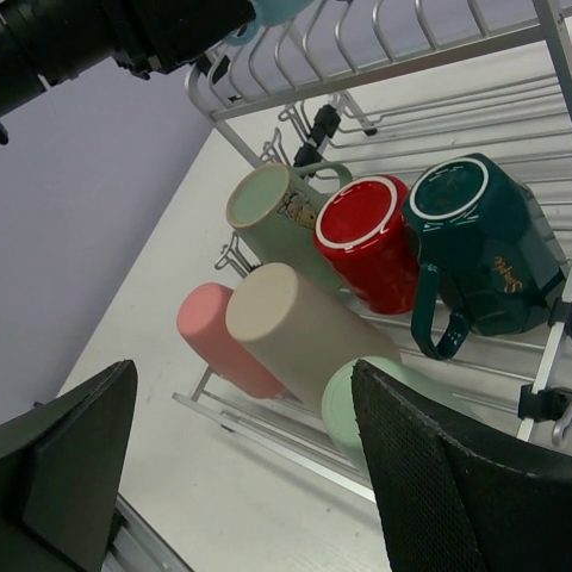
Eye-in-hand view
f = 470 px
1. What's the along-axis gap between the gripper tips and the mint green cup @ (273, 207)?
8.8 inches.
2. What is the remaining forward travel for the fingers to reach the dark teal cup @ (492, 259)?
4.1 inches.
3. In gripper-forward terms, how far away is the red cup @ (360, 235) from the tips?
6.7 inches.
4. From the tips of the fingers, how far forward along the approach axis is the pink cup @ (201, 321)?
5.6 inches.
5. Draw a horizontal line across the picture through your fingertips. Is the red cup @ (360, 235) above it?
Yes.
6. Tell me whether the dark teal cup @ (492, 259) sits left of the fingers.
No.
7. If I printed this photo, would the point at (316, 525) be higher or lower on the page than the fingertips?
Lower.
